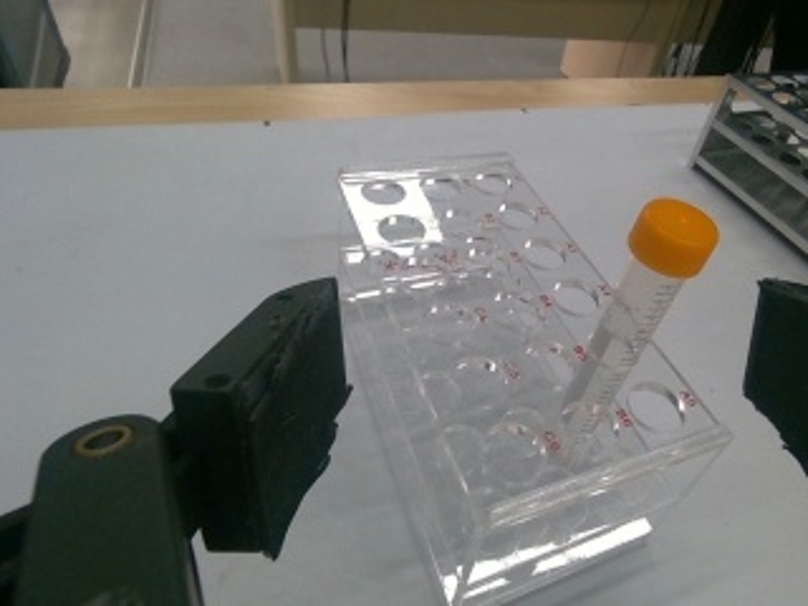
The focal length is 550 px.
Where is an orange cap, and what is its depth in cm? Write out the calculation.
Position in the image: (672, 238)
Endpoints: (636, 219), (709, 256)
Apparent span = √((709 − 636)² + (256 − 219)²) = 82 px
Actual span ≈ 2.0 cm
Distance = focal length × actual span ÷ apparent span = 550 × 2.0 ÷ 82 = 13.4 cm
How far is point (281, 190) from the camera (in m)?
0.321
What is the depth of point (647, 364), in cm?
17.2
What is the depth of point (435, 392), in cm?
15.3
